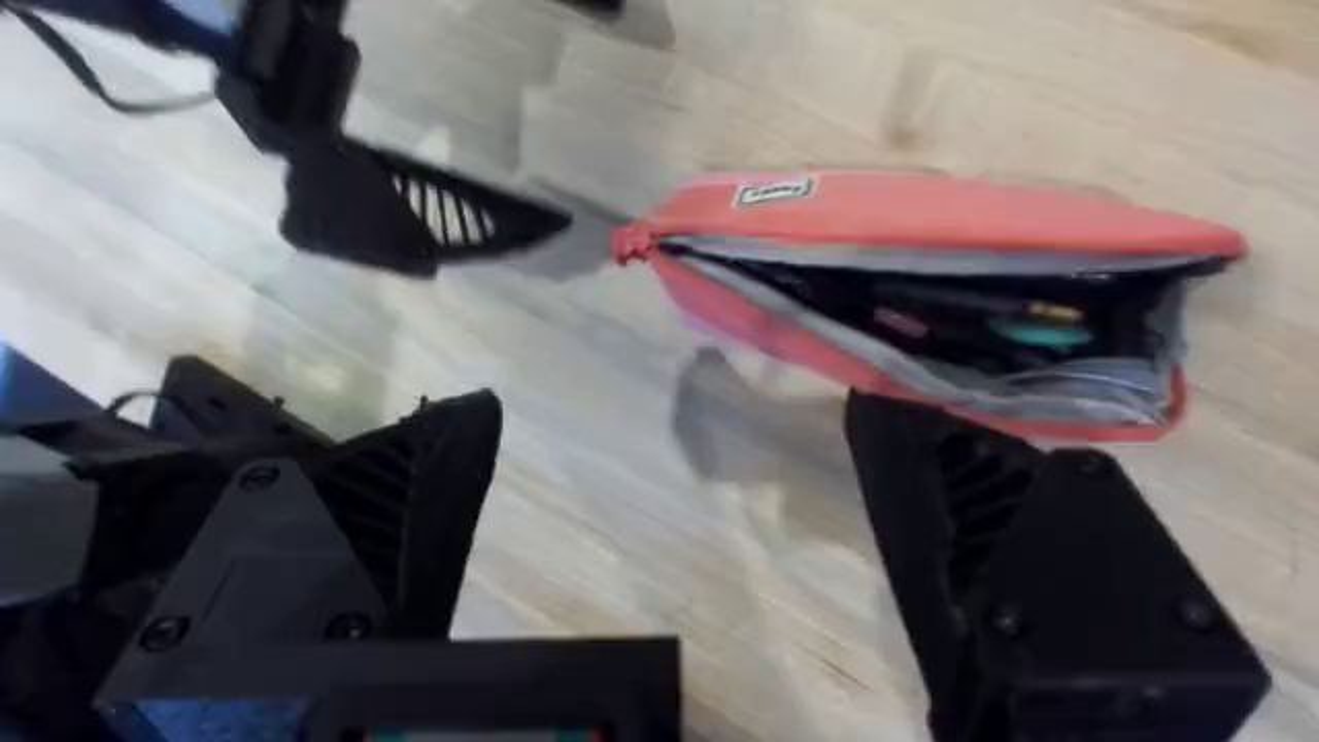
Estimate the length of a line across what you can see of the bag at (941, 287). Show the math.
Physical span: about 22.3 cm
Endpoints: (646, 217), (1181, 344)
Span in the image = sqrt((1181 - 646)^2 + (344 - 217)^2) = 550 px
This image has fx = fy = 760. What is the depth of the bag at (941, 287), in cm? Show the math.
Distance from the camera = focal length * physical span / span in the image = 760 * 22.3 / 550 = 30.8 cm
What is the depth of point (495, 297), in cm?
42.3
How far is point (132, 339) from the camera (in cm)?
49.9
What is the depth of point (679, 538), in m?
0.41
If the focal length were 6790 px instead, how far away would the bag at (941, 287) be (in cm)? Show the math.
Distance from the camera = focal length * physical span / span in the image = 6790 * 22.3 / 550 = 275.3 cm
